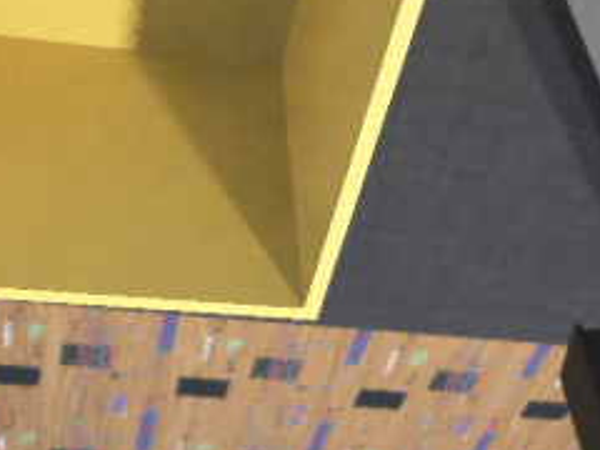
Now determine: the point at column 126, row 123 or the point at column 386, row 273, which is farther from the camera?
point at column 386, row 273

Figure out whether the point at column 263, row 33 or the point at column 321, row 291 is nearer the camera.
point at column 321, row 291

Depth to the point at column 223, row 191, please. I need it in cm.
21.3

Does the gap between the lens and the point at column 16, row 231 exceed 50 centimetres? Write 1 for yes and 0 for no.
0

